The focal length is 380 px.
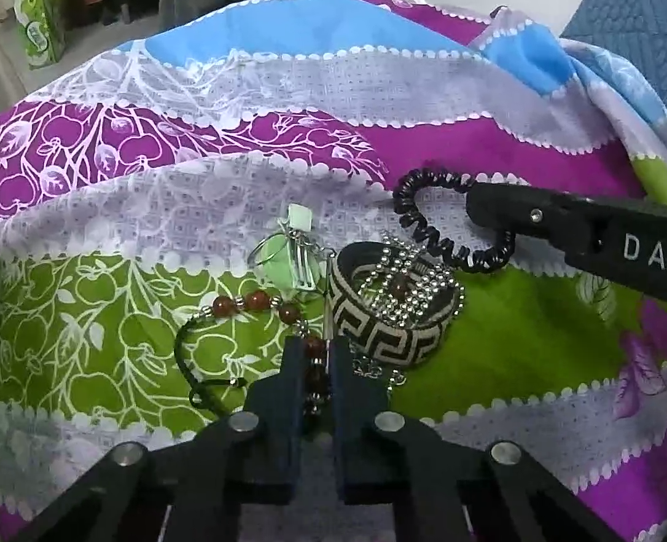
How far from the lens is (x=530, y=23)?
23.7cm

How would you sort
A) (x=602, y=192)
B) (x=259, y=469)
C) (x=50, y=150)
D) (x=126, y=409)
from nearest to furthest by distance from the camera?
(x=259, y=469), (x=126, y=409), (x=50, y=150), (x=602, y=192)

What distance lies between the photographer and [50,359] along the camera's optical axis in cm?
9.8

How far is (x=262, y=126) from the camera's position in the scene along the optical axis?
7.10 inches

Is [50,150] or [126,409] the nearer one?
[126,409]

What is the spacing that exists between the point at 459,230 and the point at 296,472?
0.427ft

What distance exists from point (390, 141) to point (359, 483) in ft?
0.549

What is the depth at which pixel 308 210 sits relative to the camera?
149mm

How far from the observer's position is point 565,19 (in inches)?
11.98

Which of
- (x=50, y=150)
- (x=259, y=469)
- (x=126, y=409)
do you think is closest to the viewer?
(x=259, y=469)

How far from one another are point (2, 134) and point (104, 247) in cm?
9.3

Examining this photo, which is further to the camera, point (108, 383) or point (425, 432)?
point (108, 383)

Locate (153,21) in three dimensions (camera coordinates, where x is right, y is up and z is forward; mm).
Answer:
(-674, 935, 1081)

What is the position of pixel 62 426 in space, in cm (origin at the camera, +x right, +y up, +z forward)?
(-8.3, -5.0, 8.8)

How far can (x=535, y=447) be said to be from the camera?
0.368 ft

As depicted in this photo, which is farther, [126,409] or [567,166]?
[567,166]

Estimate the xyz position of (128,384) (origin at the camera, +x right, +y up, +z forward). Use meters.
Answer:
(-0.066, -0.038, 0.106)

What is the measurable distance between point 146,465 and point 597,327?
0.646 ft

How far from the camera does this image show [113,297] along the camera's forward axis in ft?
0.383

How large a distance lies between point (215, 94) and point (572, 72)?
0.860 ft

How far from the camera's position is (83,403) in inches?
3.69

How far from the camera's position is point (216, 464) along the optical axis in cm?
6.4

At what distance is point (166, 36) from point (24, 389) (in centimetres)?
23.6
